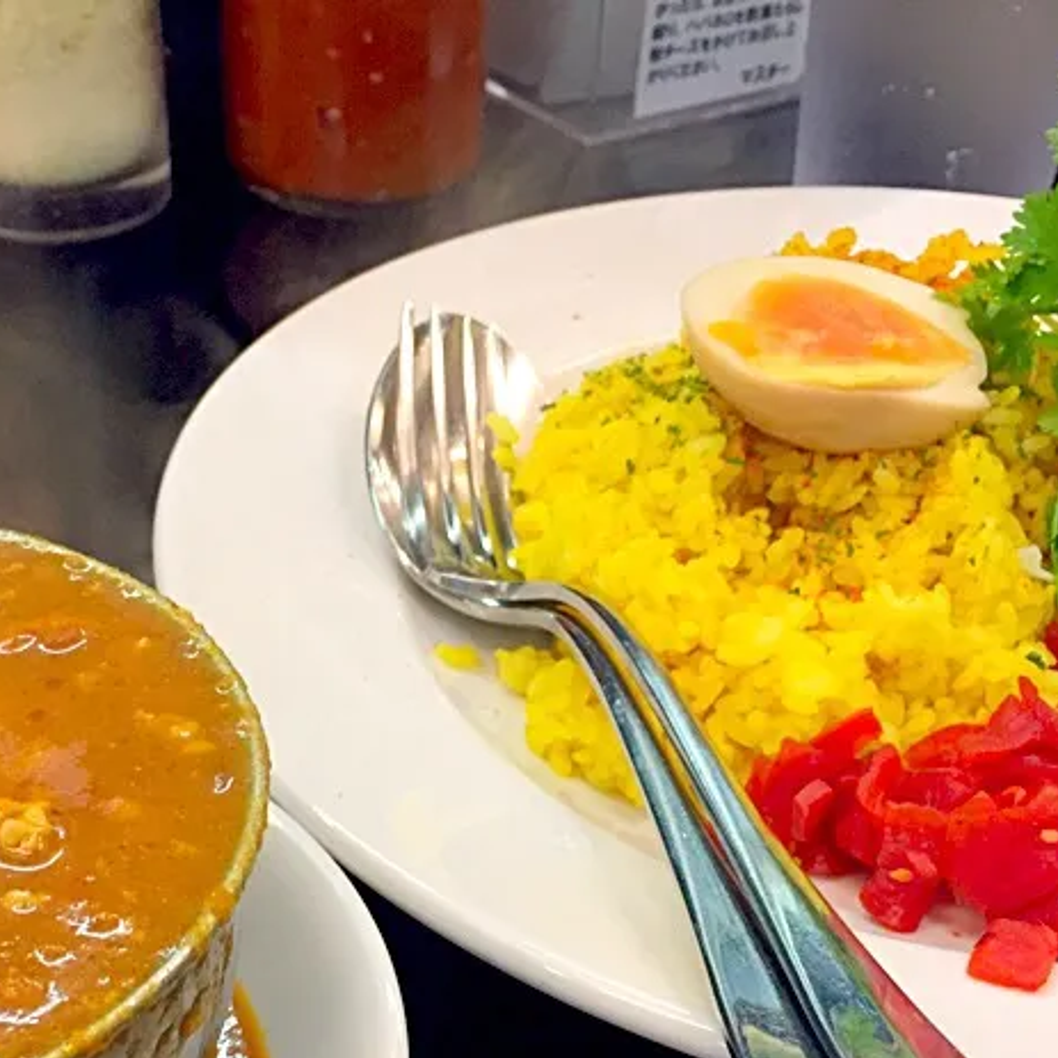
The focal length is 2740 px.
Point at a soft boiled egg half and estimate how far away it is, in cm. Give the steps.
Pixel: (835, 353)
Opposite edges: (684, 314), (986, 396)
Apparent size = sqrt((986 - 684)**2 + (396 - 314)**2) = 313 px
Physical size ~ 5.5 cm
Depth = focal length * physical size / apparent size = 2740 * 5.5 / 313 = 48.1 cm
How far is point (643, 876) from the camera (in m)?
0.385
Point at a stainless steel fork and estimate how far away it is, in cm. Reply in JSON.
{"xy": [695, 810], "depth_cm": 38.8}
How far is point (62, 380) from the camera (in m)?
0.569
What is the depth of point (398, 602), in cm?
45.0
